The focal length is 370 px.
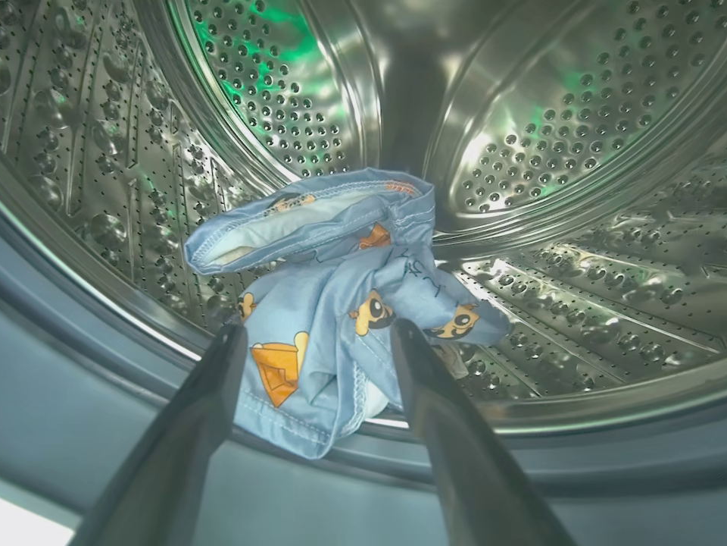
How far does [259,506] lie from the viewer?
153 mm

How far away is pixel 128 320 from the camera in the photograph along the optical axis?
0.589 ft

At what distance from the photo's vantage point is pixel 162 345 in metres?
0.18

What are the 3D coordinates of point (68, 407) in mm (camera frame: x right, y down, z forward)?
(-122, 56, 142)

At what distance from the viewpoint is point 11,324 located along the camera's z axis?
0.14 m

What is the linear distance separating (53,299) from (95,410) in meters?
0.06

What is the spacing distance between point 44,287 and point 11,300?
15mm

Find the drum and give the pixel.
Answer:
[563,113]

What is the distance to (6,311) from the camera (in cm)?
13.8

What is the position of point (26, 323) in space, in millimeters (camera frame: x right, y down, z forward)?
(-143, 22, 143)

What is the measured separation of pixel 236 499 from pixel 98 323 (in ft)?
0.34

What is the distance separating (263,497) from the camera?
15.6 centimetres

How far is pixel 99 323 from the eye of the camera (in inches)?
6.65

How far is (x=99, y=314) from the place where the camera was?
0.17 m
